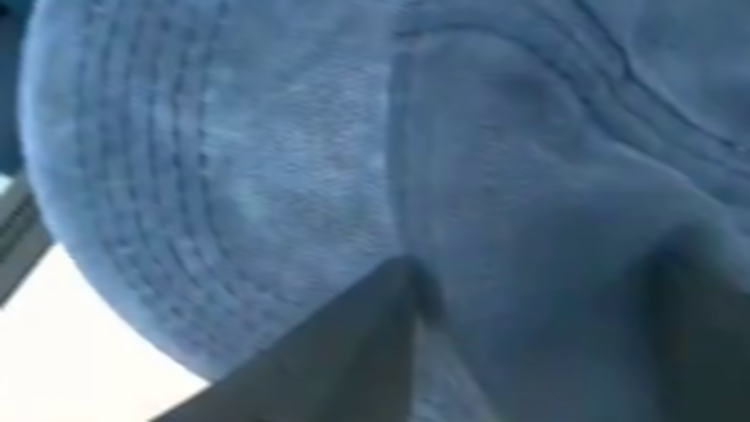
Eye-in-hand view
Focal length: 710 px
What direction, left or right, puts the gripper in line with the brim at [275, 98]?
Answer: Left
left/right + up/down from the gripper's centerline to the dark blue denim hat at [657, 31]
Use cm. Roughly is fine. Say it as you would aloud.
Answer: Two centimetres right, four centimetres up
